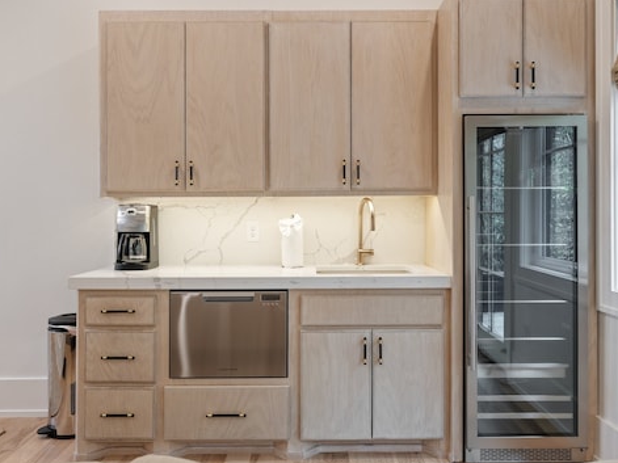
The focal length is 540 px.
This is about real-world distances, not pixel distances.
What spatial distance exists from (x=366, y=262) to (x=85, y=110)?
1.99 metres

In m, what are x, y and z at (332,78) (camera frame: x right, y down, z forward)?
(0.13, -0.85, 2.99)

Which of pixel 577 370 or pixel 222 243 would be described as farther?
pixel 222 243

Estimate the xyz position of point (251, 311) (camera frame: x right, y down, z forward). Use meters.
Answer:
(-0.29, 0.40, 2.78)

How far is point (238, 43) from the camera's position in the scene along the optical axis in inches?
118

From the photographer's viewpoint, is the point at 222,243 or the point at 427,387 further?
the point at 222,243

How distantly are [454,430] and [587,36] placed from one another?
2.07 m

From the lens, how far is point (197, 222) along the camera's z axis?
342 centimetres

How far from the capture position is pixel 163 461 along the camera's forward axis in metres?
0.78

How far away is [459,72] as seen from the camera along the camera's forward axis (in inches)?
104

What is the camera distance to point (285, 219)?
3264mm

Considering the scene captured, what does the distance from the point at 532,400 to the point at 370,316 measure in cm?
90

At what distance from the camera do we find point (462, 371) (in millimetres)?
2689

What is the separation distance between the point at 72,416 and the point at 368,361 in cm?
168

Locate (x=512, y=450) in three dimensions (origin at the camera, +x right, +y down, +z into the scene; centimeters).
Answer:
(101, 108, 268)

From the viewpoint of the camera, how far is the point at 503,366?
2671mm

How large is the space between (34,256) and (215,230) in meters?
1.15

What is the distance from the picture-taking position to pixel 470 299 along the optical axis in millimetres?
2662

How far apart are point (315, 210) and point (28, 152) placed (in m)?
1.82

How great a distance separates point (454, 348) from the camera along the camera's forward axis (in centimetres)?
269

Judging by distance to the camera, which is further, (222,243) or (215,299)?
(222,243)
